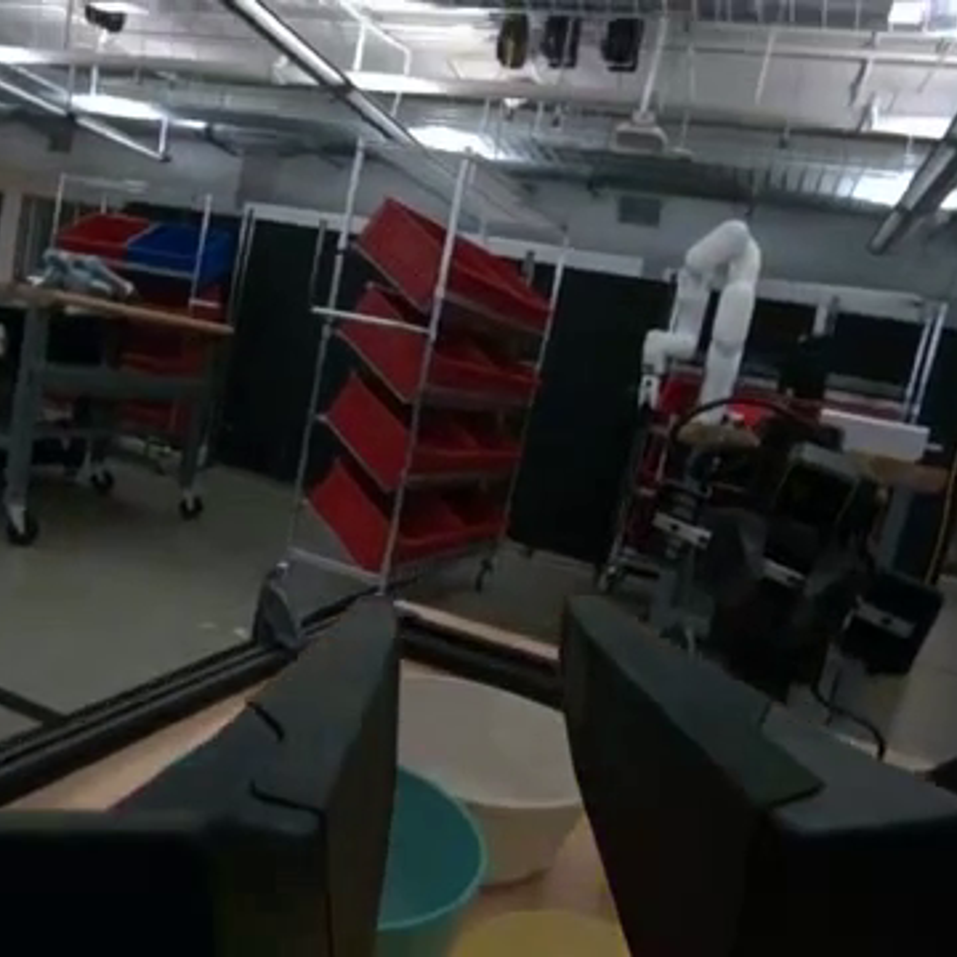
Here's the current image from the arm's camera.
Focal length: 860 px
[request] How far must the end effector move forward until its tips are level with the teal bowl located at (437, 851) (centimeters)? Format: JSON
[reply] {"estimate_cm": 22.7}
